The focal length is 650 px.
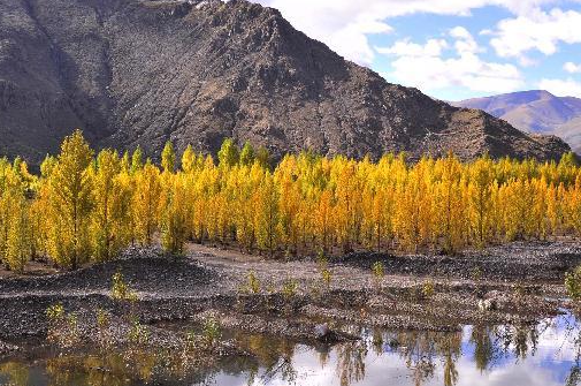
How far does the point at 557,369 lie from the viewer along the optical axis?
104ft

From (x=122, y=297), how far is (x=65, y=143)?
17502 mm

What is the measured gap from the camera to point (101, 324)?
125 feet

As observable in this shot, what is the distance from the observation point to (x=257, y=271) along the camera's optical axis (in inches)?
2331

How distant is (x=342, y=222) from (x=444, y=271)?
17.2 meters

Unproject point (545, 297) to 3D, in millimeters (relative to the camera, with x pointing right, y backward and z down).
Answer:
(19415, -47890, 8044)

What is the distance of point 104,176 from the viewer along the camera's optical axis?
192ft

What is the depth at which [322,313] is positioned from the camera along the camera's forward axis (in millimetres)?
43154

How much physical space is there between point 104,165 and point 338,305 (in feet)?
80.4

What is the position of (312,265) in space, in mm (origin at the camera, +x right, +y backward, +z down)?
(2310, -64962, 7115)

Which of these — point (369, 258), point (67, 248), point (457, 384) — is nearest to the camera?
point (457, 384)

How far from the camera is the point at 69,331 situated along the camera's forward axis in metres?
36.8

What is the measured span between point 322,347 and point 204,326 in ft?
25.1

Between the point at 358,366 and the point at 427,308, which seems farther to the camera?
the point at 427,308

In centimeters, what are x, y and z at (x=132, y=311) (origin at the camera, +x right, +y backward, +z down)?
(-926, -4132, 703)

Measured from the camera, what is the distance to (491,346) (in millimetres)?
35818

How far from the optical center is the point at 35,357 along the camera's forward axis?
110 feet

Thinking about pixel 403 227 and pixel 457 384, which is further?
pixel 403 227

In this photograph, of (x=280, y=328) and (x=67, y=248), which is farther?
(x=67, y=248)

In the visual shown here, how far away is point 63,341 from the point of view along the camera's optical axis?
117 feet

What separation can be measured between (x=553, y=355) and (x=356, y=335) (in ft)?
36.4

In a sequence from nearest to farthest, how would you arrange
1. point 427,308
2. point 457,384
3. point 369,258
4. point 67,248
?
point 457,384 → point 427,308 → point 67,248 → point 369,258

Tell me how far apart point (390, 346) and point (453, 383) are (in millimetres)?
6490
